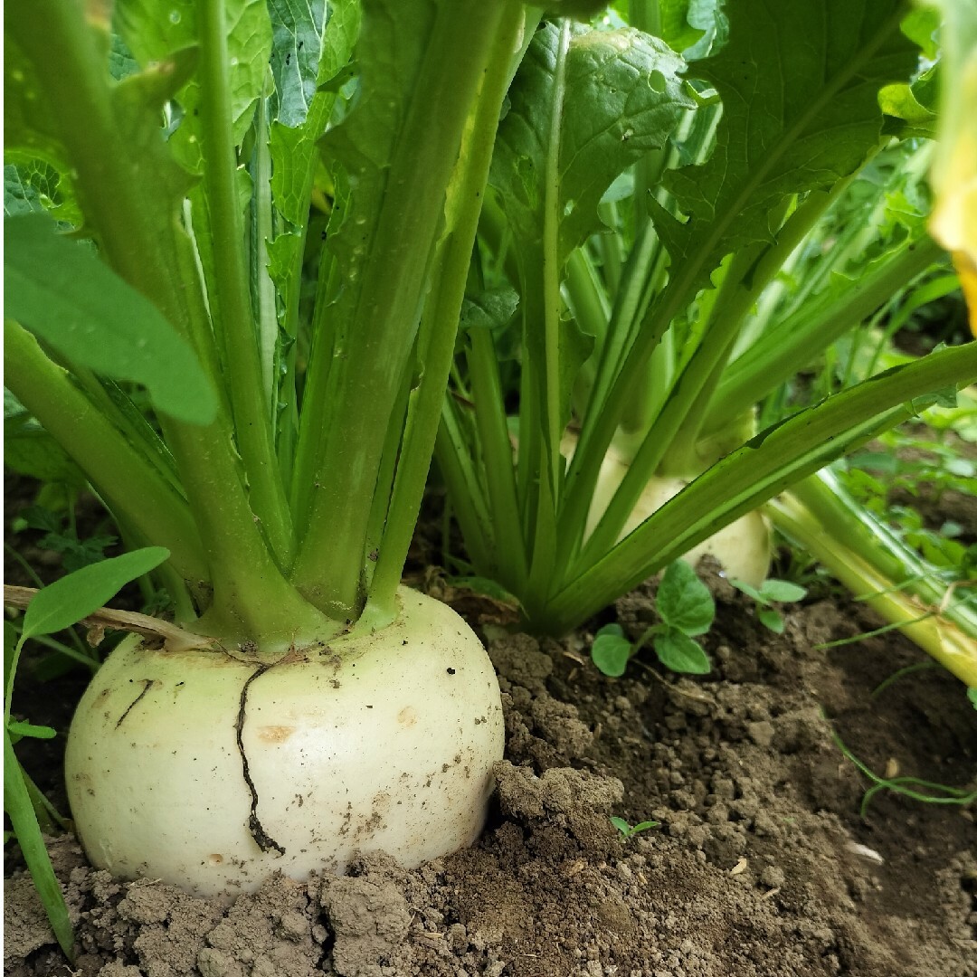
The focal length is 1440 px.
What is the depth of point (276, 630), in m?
0.387
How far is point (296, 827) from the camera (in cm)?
36.8
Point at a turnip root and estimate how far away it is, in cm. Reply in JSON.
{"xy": [285, 754], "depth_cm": 36.6}
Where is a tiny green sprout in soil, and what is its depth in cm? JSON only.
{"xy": [668, 634], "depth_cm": 47.9}
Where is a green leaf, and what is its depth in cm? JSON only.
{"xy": [87, 591], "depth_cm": 32.2}
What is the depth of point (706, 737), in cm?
46.6
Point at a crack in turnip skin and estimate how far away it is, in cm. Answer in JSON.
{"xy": [239, 729], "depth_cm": 36.7}
